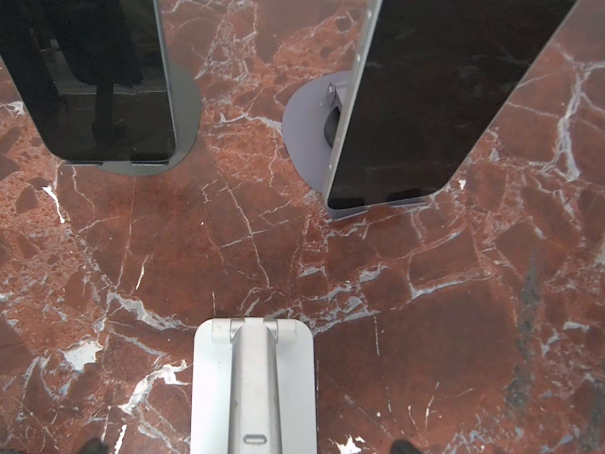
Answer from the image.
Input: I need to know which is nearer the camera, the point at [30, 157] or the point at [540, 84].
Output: Pretty sure it's the point at [30, 157].
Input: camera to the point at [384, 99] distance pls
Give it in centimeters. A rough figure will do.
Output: Maybe 15 centimetres.
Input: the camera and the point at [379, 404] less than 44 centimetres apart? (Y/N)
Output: Y
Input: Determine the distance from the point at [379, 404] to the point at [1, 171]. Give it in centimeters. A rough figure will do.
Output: roughly 27 centimetres
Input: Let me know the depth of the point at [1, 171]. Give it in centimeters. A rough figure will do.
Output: About 20 centimetres.
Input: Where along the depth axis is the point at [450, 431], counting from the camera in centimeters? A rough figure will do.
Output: The point at [450, 431] sits about 20 centimetres away.
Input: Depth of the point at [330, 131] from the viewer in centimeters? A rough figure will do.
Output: Its depth is about 24 centimetres.
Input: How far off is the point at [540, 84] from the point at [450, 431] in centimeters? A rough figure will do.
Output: My estimate is 22 centimetres.
